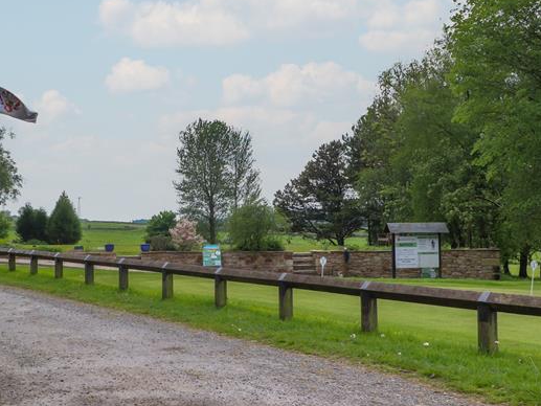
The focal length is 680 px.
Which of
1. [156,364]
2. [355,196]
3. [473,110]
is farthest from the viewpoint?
[355,196]

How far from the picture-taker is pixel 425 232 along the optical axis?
3223 centimetres

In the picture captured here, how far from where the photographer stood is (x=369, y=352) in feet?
26.6

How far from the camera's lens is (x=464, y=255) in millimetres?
34197

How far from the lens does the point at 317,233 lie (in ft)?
250

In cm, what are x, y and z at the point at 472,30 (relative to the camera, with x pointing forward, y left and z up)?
(2687, -791, 675)

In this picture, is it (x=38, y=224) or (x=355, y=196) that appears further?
(x=355, y=196)

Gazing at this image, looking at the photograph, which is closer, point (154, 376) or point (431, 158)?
point (154, 376)

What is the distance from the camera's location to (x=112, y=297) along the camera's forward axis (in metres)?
13.9

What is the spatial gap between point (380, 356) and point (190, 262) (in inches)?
997

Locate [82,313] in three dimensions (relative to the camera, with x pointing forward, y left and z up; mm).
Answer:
(11831, 3286, -1925)

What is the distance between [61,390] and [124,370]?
979mm

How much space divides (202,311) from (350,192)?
64.6 metres

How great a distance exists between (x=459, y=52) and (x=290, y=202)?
52.3 meters

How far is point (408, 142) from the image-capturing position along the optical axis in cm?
4266

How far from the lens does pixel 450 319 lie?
12.0 m

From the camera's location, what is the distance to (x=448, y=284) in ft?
81.0

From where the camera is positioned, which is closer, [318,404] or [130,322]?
[318,404]

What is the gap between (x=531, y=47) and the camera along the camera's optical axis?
25316 mm

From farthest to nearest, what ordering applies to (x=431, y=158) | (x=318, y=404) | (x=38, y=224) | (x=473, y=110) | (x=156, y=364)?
(x=38, y=224) > (x=431, y=158) > (x=473, y=110) > (x=156, y=364) > (x=318, y=404)

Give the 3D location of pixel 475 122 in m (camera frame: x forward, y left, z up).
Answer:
(34.01, -10.14, 3.97)

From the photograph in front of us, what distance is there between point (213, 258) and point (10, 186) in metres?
35.5

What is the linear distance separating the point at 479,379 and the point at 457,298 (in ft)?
4.93
